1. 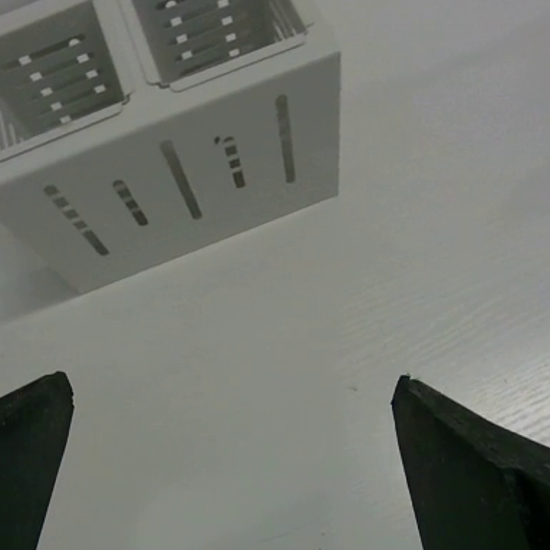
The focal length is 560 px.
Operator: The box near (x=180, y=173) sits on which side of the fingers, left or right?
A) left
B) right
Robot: A
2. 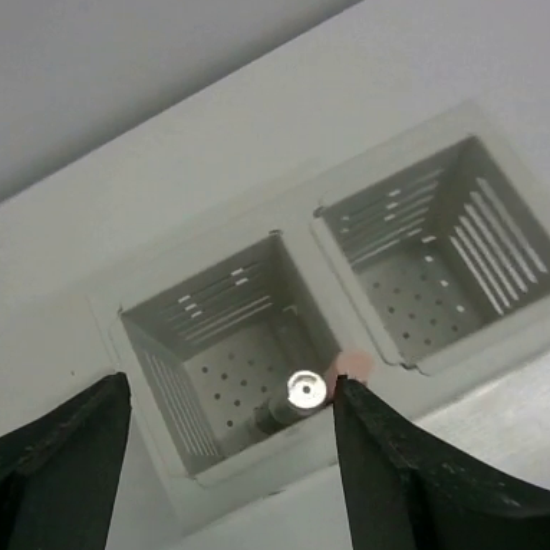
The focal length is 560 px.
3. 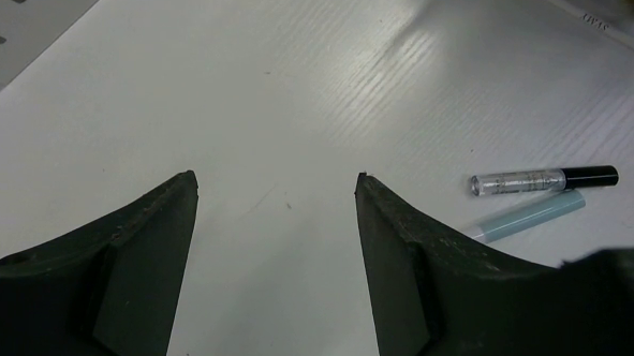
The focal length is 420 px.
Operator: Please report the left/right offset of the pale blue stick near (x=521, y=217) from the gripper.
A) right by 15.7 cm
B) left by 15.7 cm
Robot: A
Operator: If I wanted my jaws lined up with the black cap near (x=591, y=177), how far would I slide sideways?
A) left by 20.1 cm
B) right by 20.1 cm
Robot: B
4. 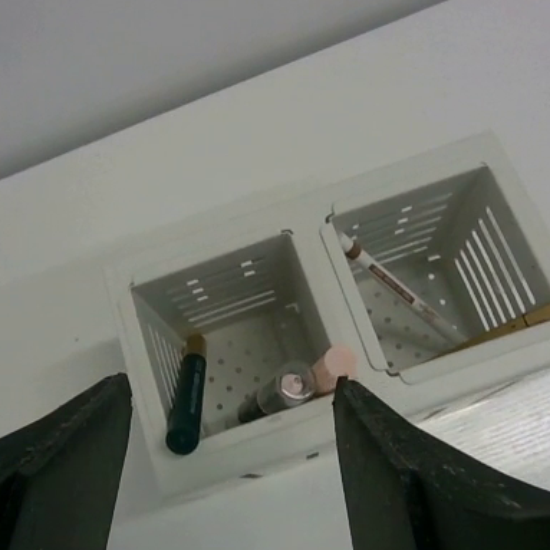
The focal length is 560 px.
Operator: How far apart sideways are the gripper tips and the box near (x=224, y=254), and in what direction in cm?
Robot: left by 0.7 cm
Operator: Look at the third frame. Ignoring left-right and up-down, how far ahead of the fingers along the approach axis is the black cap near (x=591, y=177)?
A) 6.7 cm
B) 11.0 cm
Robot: A
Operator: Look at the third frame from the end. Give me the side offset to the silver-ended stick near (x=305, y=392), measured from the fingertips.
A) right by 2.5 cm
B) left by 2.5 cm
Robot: A
